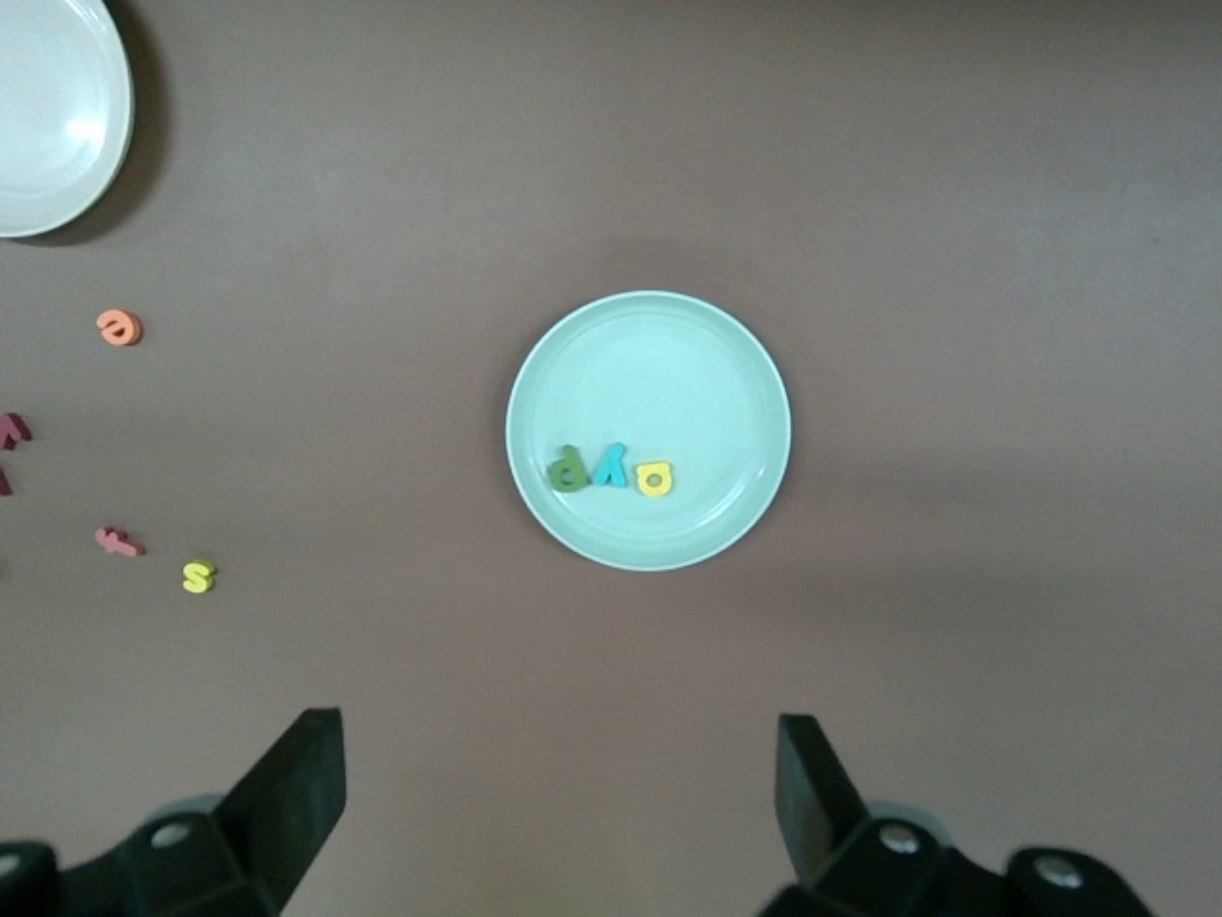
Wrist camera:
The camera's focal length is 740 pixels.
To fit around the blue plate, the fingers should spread 20cm.
